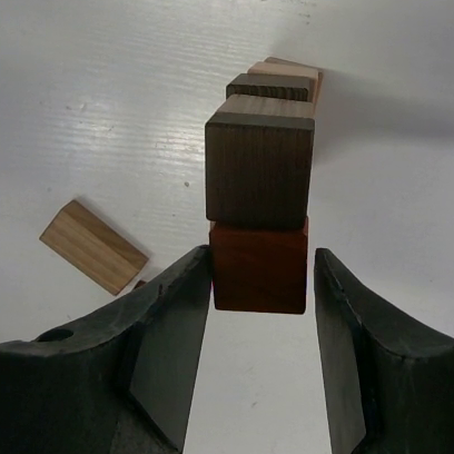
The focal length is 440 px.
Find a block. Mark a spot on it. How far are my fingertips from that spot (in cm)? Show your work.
Where the fingertips would meet: pixel (261, 258), depth ≈ 14.9 cm
Block: pixel (76, 234), depth ≈ 26.4 cm
Ahead = object depth - fingertip depth = 26.4 - 14.9 = 11.5 cm
Right of the fingertips ≈ -11.6 cm
Down from the fingertips ≈ 0.0 cm
Straight-line distance = sqrt(ahead^2 + right^2 + down^2) = sqrt(11.5^2 + (-11.6)^2 + 0.0^2) = 16.3 cm
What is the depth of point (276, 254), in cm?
13.4
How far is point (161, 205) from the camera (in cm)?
26.5
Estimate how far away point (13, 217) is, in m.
0.280
